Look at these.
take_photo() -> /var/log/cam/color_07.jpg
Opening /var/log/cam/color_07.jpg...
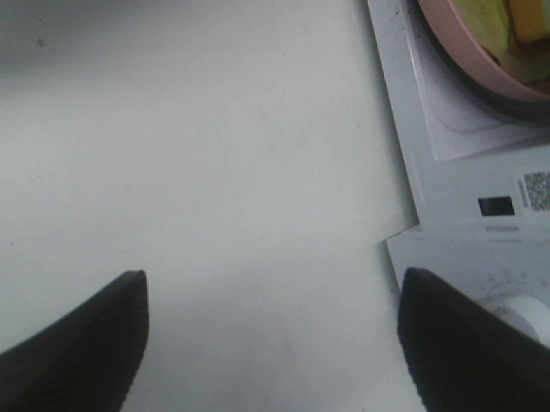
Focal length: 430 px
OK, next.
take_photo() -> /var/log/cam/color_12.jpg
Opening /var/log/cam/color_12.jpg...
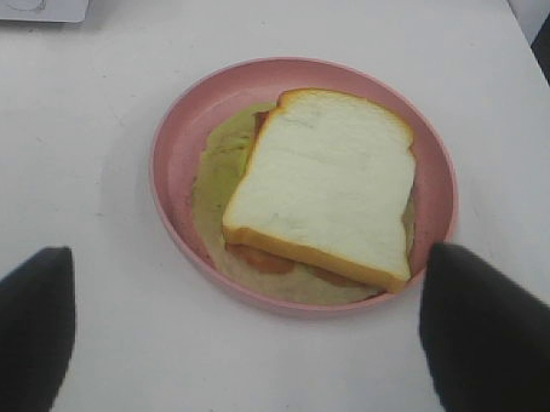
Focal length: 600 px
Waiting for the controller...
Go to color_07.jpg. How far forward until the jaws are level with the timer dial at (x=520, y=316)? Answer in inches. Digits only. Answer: 2.8
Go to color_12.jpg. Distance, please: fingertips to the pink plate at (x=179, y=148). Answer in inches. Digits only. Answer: 12.6
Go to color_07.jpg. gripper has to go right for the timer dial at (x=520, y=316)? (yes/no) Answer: Yes
